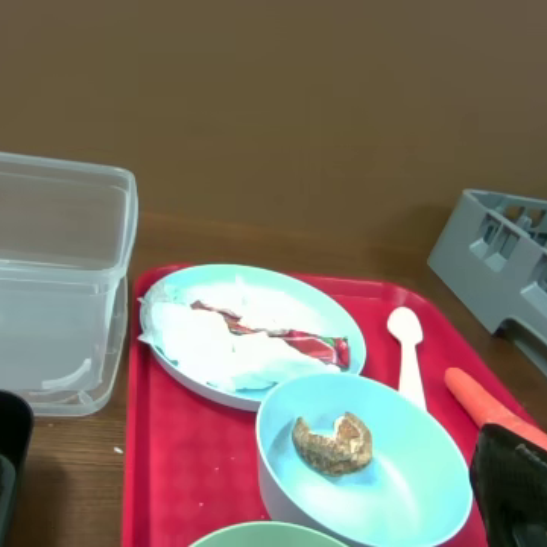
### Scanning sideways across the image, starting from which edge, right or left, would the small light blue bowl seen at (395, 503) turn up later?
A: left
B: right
A

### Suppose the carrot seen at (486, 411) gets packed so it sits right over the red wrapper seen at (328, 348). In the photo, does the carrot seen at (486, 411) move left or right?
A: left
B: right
A

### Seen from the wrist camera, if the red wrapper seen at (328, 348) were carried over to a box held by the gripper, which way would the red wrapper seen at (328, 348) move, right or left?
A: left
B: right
A

